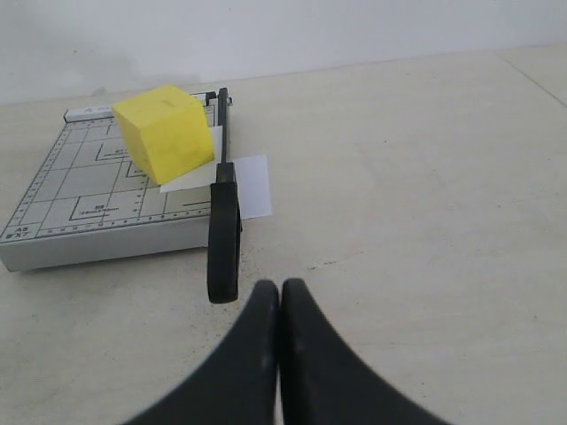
Input: To place the white paper at (254,199) at the yellow cube at (162,123), which direction across the image would it travel, left or right?
(A) left
(B) right
Output: A
Input: At a 2.5 inches opening, is the yellow cube at (162,123) narrow enough for the gripper fingers?
(A) No
(B) Yes
Output: A
Input: Does the white paper at (254,199) need to move down or up in the image so that it reaches the yellow cube at (162,123)?
(A) up
(B) down
Output: A
